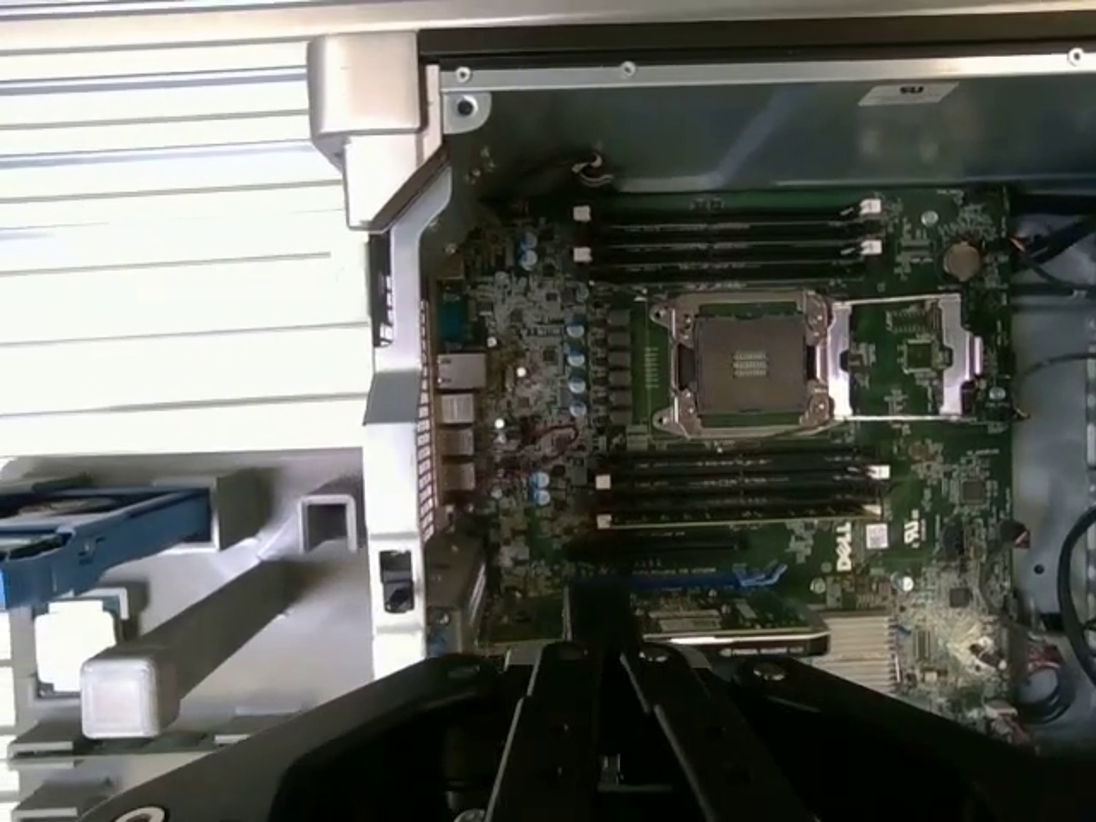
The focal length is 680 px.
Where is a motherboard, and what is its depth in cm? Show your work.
Position in the image: (728, 406)
Opposite edges: (719, 194), (724, 656)
Span in pixels = sqrt((724 - 719)^2 + (656 - 194)^2) = 462 px
Physical span ≈ 22.8 cm
Distance = focal length * physical span / span in pixels = 680 * 22.8 / 462 = 33.6 cm
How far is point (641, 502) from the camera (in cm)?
35.3
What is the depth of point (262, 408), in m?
0.375
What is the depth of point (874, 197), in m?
0.338
